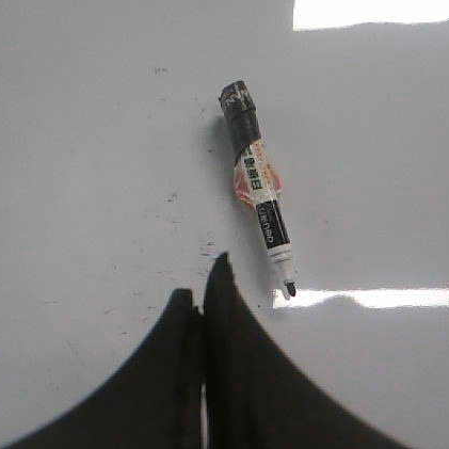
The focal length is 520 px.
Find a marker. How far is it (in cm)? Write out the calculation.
Pixel: (255, 180)
Edge pixels: (224, 87), (294, 296)
Span in the image = √((294 - 224)² + (296 - 87)²) = 220 px
True span ≈ 13.6 cm
Depth = focal length × true span / span in the image = 520 × 13.6 / 220 = 32.1 cm
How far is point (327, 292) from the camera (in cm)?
32.8
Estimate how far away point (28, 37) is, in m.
0.379
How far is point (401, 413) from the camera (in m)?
0.309
